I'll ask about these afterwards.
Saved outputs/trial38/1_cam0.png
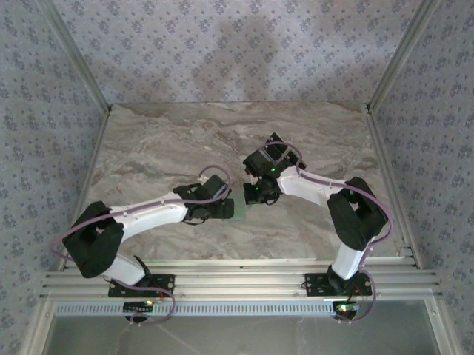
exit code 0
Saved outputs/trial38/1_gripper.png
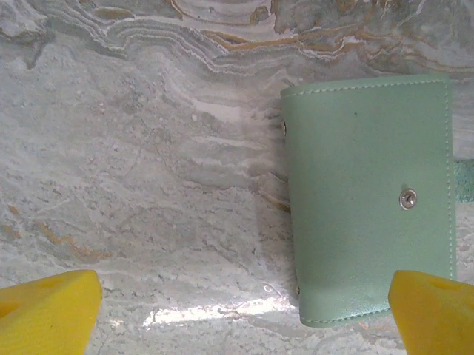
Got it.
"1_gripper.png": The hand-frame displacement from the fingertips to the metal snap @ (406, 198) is 0.071 m to the right, 0.010 m up and 0.041 m forward.
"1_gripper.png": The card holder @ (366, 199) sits 0.065 m from the gripper's fingertips.
